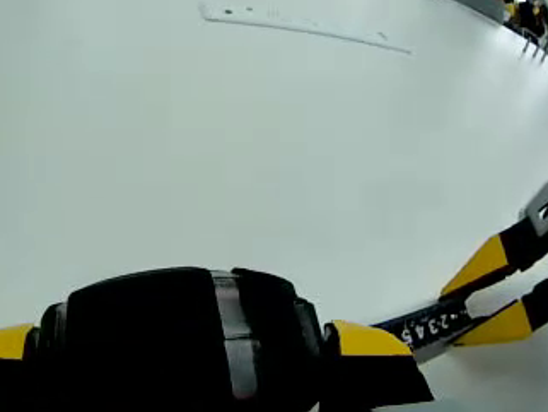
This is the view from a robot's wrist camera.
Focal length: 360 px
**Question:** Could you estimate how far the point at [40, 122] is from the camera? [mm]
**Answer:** 207

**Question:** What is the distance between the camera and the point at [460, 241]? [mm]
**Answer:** 255

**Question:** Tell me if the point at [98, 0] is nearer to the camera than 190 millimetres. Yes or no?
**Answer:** no

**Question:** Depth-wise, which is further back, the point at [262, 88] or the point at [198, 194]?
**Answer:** point at [262, 88]

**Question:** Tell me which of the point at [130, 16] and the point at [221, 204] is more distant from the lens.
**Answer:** point at [130, 16]

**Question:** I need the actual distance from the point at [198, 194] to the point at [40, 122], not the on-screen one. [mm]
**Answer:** 126

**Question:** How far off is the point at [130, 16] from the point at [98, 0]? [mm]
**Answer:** 66

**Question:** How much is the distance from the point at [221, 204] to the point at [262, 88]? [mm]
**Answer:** 136

